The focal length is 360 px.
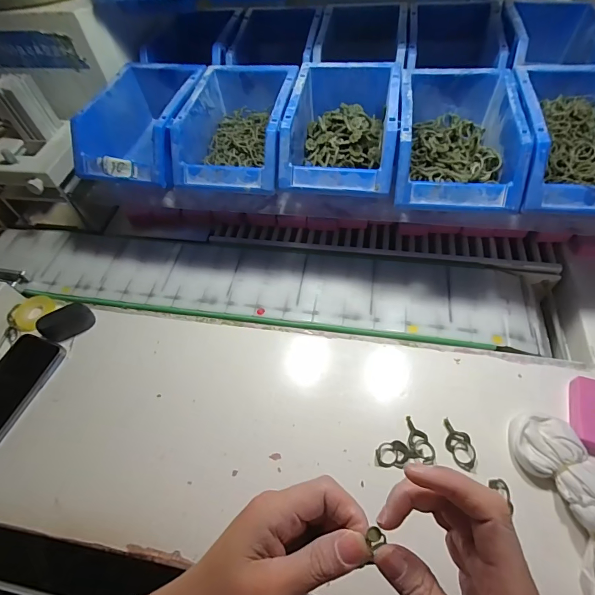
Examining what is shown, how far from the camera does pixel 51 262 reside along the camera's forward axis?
549mm

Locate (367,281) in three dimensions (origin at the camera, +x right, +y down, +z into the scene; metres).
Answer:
(0.094, -0.022, 0.486)

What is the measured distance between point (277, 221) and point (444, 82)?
0.914ft

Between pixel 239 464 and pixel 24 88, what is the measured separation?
22.33 inches

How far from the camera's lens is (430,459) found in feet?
1.191

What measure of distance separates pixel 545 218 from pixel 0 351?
687 mm

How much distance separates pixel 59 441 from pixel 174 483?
140mm

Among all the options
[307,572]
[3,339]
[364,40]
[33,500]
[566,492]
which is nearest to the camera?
[307,572]

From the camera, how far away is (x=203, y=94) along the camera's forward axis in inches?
17.64

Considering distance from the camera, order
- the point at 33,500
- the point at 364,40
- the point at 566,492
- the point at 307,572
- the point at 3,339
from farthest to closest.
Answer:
the point at 364,40 > the point at 3,339 > the point at 33,500 > the point at 566,492 > the point at 307,572

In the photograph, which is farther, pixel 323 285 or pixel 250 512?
pixel 323 285

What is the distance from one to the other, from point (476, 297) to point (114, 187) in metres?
0.489

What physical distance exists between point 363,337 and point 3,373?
1.470ft

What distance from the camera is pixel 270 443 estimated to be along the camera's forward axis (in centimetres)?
38.9

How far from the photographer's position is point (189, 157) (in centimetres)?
42.7

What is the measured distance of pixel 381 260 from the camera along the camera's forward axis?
1.656 feet

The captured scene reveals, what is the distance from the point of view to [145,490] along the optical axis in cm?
37.5

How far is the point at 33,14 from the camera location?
0.458 metres

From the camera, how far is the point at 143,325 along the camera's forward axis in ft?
1.568

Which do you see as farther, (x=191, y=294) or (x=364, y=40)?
(x=364, y=40)

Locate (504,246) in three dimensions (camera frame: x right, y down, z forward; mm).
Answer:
(292, -72, 511)

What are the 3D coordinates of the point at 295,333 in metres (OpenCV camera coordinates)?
(-0.003, 0.046, 0.461)

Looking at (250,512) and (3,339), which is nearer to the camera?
(250,512)
